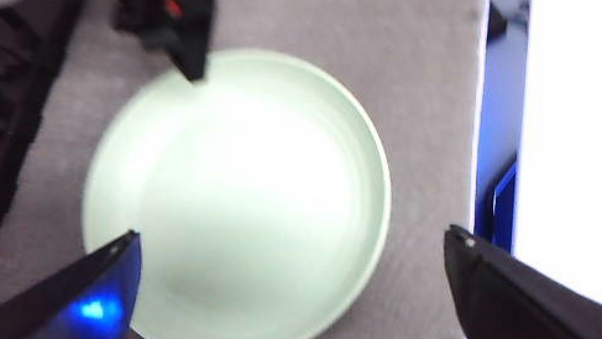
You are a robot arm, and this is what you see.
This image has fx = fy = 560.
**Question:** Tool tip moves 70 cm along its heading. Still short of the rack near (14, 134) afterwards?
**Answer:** no

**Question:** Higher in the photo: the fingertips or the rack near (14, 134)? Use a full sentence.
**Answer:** The rack near (14, 134) is higher in the photo.

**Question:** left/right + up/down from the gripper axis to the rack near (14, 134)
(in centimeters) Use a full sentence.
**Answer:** To center the rack near (14, 134) on the tool axis, the gripper moves 21.6 cm left and 8.2 cm down.

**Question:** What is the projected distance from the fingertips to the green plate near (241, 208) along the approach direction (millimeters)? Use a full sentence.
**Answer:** Along the tool axis, the green plate near (241, 208) sits beyond the tool tip by 217 mm.

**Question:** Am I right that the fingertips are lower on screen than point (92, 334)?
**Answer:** No.

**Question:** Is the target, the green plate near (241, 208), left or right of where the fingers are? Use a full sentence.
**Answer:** To reach the green plate near (241, 208), the hand has to go left.

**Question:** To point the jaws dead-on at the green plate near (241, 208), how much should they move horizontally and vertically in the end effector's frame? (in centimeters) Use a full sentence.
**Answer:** To center the green plate near (241, 208) on the tool axis, the gripper moves 3.5 cm left and 10.6 cm down.

